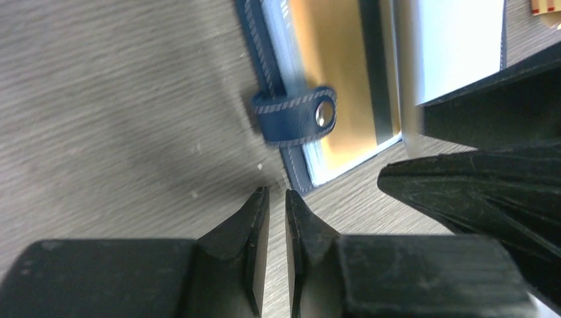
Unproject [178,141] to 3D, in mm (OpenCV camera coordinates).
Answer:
(-45, -8, 124)

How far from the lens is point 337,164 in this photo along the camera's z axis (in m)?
0.15

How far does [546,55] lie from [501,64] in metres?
0.11

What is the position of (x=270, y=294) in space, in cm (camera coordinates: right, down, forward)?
(-0.6, 8.4, 17.8)

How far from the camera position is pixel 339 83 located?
5.51 inches

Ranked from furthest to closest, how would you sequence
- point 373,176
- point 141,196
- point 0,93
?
1. point 373,176
2. point 141,196
3. point 0,93

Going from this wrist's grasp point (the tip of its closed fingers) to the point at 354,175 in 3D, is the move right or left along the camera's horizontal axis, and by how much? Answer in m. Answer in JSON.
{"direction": "right", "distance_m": 0.049}

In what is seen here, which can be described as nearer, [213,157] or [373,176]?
[213,157]

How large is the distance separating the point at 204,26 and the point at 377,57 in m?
0.09

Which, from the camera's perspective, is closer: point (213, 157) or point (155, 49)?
point (155, 49)

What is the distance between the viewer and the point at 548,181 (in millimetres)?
71

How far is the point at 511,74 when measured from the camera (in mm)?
101

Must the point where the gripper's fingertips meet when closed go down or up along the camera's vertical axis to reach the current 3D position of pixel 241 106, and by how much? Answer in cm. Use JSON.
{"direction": "up", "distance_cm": 4.3}

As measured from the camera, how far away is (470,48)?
165mm

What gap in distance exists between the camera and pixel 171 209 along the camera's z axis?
132 mm

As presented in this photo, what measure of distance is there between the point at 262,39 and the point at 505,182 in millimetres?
100

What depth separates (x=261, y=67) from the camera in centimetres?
12.5

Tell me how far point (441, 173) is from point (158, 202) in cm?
11.5

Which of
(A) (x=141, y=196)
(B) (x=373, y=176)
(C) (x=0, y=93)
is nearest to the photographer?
(C) (x=0, y=93)

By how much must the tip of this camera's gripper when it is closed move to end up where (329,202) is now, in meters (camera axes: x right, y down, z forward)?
(0.033, 0.008, 0.025)

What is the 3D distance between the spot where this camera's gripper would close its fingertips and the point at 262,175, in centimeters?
1.2

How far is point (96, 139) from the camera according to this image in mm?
111

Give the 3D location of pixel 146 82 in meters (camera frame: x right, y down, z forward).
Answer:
(-0.053, -0.030, 0.112)

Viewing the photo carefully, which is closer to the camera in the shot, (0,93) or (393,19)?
(0,93)

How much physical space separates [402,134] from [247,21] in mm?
108

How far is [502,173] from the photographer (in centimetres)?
8.0

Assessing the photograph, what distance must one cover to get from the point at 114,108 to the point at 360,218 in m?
0.16
